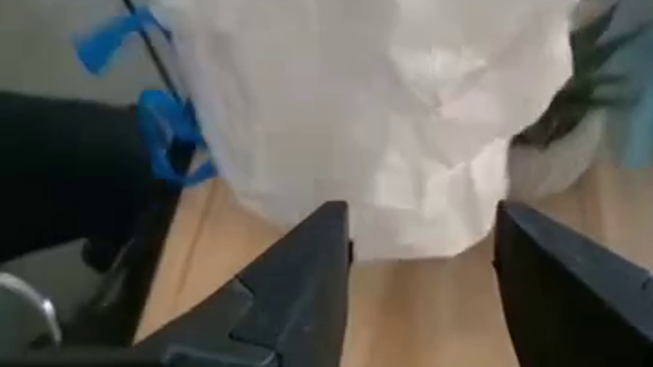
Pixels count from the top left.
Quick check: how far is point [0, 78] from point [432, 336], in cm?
Around 164.4 centimeters
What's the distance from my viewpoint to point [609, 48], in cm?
Around 29.4 centimeters
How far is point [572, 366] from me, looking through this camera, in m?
Around 0.074 meters
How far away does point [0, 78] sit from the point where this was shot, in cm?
Around 164.2 centimeters
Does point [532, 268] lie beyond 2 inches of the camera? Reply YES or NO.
YES
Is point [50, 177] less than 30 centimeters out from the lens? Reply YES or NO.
NO
